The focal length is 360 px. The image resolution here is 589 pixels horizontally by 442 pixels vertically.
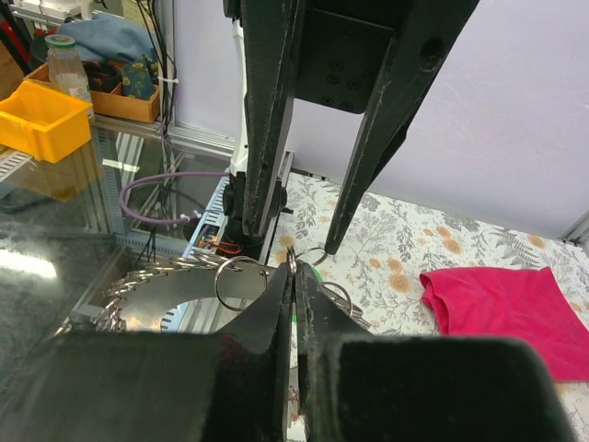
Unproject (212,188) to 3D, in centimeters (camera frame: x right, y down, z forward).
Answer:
(-16.8, -7.2, 70.8)

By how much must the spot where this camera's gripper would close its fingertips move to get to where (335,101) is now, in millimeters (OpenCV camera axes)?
(19, -79, 28)

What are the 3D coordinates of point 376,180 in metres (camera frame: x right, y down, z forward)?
(0.190, -0.106, 0.866)

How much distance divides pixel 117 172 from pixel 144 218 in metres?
0.152

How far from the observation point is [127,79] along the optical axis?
81.6 cm

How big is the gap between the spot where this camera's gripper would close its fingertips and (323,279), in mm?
457

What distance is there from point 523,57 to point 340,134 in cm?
36.6

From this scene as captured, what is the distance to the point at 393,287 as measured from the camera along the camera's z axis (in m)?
0.618

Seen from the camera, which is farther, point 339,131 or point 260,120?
point 339,131

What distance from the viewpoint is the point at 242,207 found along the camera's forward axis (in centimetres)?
51.0

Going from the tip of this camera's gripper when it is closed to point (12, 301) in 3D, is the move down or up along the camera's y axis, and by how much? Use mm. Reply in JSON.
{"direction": "down", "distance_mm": 80}

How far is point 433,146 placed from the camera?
0.790m

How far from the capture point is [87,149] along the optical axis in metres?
0.706

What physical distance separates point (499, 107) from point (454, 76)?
117mm

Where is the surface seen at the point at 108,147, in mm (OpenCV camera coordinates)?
(-385, -157, 726)

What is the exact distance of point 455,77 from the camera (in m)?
0.690

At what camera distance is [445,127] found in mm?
758

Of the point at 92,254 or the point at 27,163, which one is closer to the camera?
the point at 92,254

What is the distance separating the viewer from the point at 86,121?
27.09 inches

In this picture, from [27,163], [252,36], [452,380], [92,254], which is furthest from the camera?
[27,163]

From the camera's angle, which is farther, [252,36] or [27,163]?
[27,163]

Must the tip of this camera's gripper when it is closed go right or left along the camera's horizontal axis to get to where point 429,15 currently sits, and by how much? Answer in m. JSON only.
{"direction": "right", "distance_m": 0.042}

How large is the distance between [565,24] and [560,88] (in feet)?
0.379

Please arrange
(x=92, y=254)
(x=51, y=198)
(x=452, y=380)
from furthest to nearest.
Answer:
(x=51, y=198)
(x=92, y=254)
(x=452, y=380)

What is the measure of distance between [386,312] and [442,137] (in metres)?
0.419

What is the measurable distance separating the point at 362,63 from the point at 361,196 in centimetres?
6.0

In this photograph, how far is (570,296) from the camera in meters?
0.702
